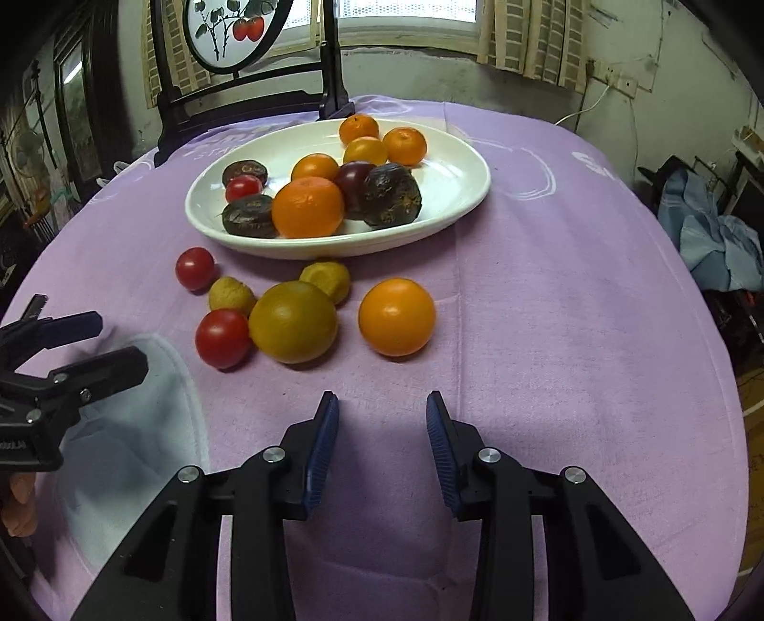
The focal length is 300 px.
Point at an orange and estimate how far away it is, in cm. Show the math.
Position in the image: (396, 317)
Endpoints: (368, 344), (427, 291)
Apparent span = sqrt((427 - 368)^2 + (344 - 291)^2) = 79 px
Actual span: about 3.5 cm
Depth = focal length * actual span / apparent span = 300 * 3.5 / 79 = 13.3 cm
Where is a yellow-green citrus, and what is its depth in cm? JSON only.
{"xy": [292, 321], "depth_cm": 12.0}
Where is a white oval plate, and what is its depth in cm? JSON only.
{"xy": [458, 176], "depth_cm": 22.8}
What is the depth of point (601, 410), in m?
0.114
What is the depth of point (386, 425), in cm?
12.2
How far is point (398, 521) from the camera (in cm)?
9.7
